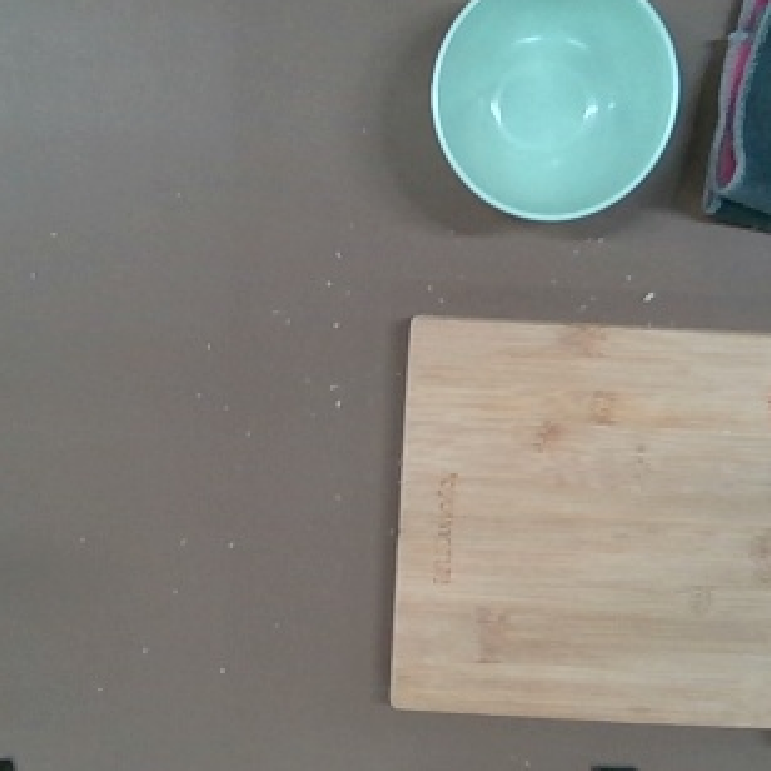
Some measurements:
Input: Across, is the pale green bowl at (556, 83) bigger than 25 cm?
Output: No.
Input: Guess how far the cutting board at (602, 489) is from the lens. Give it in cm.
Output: Close to 55.2 cm.
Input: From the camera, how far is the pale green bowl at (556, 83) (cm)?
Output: The pale green bowl at (556, 83) sits about 50.2 cm away.
